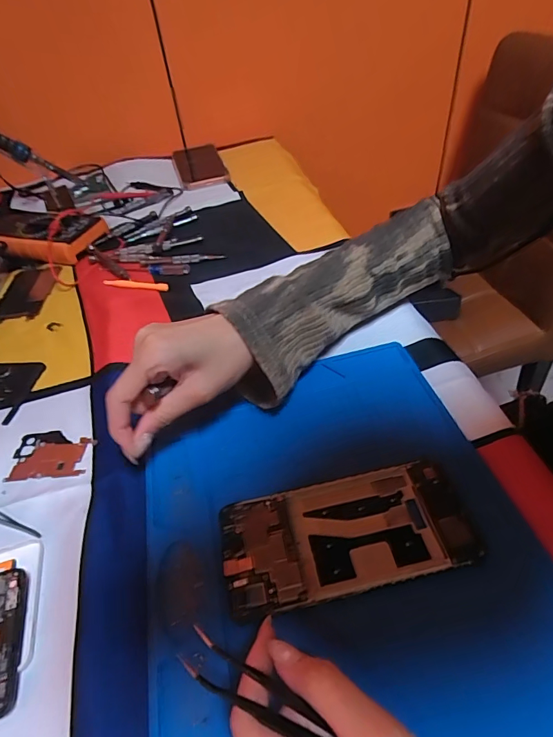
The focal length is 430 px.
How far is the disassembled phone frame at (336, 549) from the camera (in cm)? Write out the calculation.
Edges: (223, 569), (466, 512)
Real span across the view ≈ 15.6 cm
Apparent span = √((466 - 223)² + (569 - 512)²) = 250 px
Distance = focal length × real span / apparent span = 430 × 15.6 / 250 = 26.8 cm
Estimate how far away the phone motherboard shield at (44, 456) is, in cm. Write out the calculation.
Edges: (4, 480), (94, 442)
Real span across the view ≈ 7.7 cm
Apparent span = √((94 - 4)² + (480 - 442)²) = 98 px
Distance = focal length × real span / apparent span = 430 × 7.7 / 98 = 33.8 cm
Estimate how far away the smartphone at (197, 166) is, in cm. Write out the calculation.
Edges: (176, 171), (223, 162)
Real span across the view ≈ 8.3 cm
Apparent span = √((223 - 176)² + (171 - 162)²) = 48 px
Distance = focal length × real span / apparent span = 430 × 8.3 / 48 = 74.4 cm
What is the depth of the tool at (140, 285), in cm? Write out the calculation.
Edges: (103, 282), (168, 288)
Real span across the view ≈ 7.6 cm
Apparent span = √((168 - 103)² + (288 - 282)²) = 65 px
Distance = focal length × real span / apparent span = 430 × 7.6 / 65 = 50.3 cm
